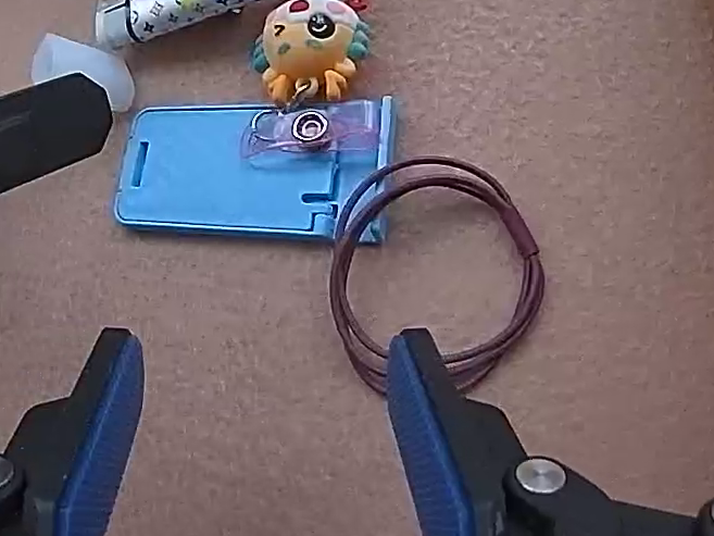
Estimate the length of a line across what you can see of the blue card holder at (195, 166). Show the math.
Real span ≈ 3.6 cm
Edge pixels: (252, 104), (258, 236)
Span in the image = sqrt((258 - 252)^2 + (236 - 104)^2) = 132 px
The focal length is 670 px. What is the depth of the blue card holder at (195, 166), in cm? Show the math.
Depth = focal length * real span / span in the image = 670 * 3.6 / 132 = 18.3 cm
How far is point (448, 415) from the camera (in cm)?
8.9
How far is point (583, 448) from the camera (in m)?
0.12
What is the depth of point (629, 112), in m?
0.15
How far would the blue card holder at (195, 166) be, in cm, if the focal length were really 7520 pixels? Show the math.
Depth = focal length * real span / span in the image = 7520 * 3.6 / 132 = 205.1 cm
